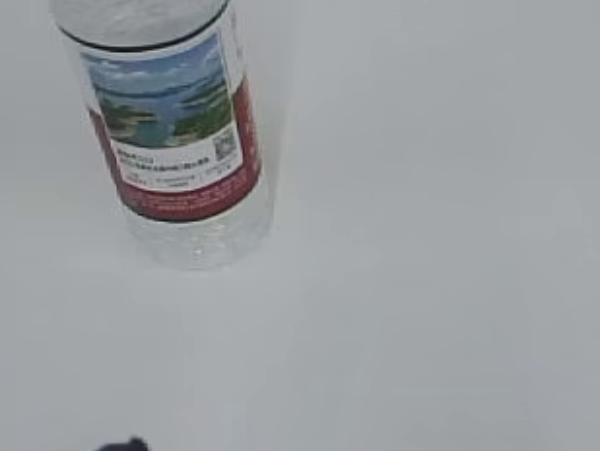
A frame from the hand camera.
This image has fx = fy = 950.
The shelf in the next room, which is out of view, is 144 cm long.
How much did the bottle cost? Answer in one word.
Unknown

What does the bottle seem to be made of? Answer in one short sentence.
The bottle seems to be made of clear plastic.

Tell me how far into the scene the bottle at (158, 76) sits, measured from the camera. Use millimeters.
Somewhere near 342 mm.

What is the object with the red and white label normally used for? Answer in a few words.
Holding a drink

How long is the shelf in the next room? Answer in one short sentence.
The shelf in the next room is 144 cm long.

